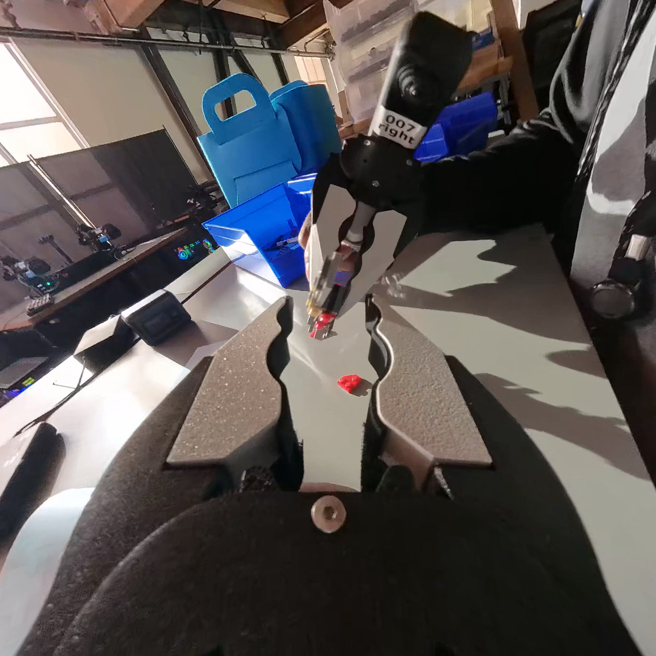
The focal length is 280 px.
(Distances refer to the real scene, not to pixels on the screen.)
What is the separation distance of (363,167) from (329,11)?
1.823m

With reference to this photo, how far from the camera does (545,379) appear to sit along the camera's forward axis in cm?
17.9

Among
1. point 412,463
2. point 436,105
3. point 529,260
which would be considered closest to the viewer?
point 412,463

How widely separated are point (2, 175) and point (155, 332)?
396.7 cm

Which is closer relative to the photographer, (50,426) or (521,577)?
(521,577)

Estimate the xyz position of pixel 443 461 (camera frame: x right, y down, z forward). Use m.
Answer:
(0.026, 0.030, 0.063)

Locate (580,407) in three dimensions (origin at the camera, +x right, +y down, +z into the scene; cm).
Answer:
(14.5, 4.6, 15.9)

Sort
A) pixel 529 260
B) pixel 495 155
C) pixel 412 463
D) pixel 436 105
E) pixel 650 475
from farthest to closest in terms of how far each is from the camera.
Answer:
pixel 495 155, pixel 529 260, pixel 436 105, pixel 650 475, pixel 412 463

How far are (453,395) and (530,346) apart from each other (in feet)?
0.544

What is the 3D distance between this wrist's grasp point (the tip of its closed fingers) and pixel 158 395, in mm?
274

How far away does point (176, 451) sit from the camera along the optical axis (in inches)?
2.55

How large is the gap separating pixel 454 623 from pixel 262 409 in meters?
0.054

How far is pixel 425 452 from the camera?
0.210 feet

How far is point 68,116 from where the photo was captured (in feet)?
10.607

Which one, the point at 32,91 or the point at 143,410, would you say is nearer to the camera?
the point at 143,410

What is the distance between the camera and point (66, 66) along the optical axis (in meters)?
3.237

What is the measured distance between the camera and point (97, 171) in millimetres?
3353

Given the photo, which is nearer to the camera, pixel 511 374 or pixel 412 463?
pixel 412 463

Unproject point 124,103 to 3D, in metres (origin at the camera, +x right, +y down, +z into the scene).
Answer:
(-2.784, -3.064, 3.759)

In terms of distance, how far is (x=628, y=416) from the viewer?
0.155 m

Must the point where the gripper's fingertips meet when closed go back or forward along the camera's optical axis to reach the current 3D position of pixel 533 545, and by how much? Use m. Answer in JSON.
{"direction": "back", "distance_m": 0.103}

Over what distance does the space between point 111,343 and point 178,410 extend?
50.6 cm

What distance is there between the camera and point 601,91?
21.8 centimetres

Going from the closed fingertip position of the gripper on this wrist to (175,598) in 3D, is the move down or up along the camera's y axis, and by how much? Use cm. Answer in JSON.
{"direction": "down", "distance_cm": 5.6}

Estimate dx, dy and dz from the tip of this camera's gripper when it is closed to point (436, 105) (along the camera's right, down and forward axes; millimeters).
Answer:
(72, -133, 32)

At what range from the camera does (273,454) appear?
0.073 metres

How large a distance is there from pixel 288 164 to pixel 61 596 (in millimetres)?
806
